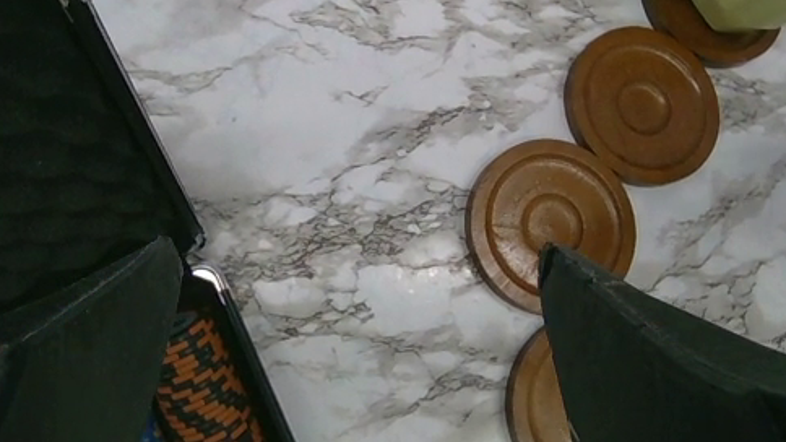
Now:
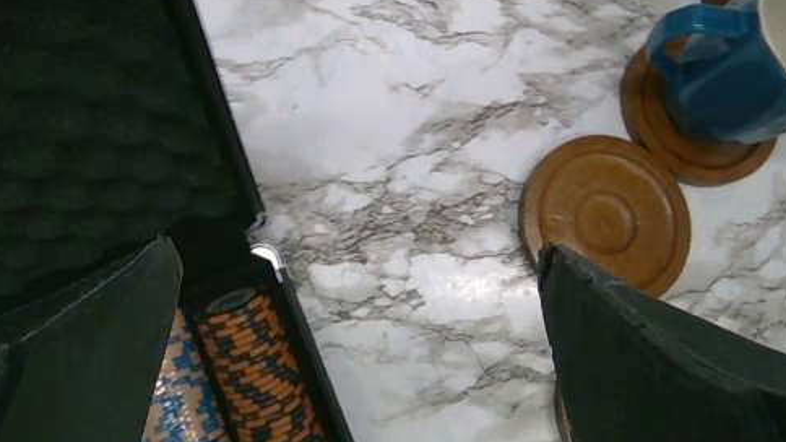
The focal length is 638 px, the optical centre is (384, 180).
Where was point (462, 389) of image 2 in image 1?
[413, 400]
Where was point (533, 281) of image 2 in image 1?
[485, 288]
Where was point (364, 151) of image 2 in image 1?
[308, 163]
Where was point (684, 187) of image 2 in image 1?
[628, 188]
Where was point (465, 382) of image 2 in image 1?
[416, 393]
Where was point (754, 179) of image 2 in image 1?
[695, 177]
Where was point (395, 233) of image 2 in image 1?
[341, 245]
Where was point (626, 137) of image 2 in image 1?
[570, 140]
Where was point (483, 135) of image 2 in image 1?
[428, 142]
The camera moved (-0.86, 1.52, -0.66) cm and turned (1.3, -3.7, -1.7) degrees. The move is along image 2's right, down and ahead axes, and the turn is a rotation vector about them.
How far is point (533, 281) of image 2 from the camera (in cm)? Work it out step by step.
Match in image 1: (485, 288)
Lens distortion: small
Corrected for the turn = (485, 288) rotated by (-1.3, 3.7, 1.7) degrees = (525, 308)
Shift in y = 308 − 281 = 27 px
Pixels from centre = 308 − 180 = 128 px
Depth = (focal length × move down − pixels from centre × move ahead) / shift = (638 × 1.52 − 128 × (-0.66)) / 27 = (969.76 − (-84.48)) / 27 = 1054.24 / 27 = 39.0 cm
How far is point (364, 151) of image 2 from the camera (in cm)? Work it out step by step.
Match in image 1: (308, 163)
Lens distortion: small
Corrected for the turn = (308, 163) rotated by (-1.3, 3.7, 1.7) degrees = (350, 176)
Shift in y = 176 − 151 = 25 px
Pixels from centre = 176 − 180 = -4 px
Depth = (focal length × move down − pixels from centre × move ahead) / shift = (638 × 1.52 − (-4) × (-0.66)) / 25 = (969.76 − 2.64) / 25 = 967.12 / 25 = 38.7 cm
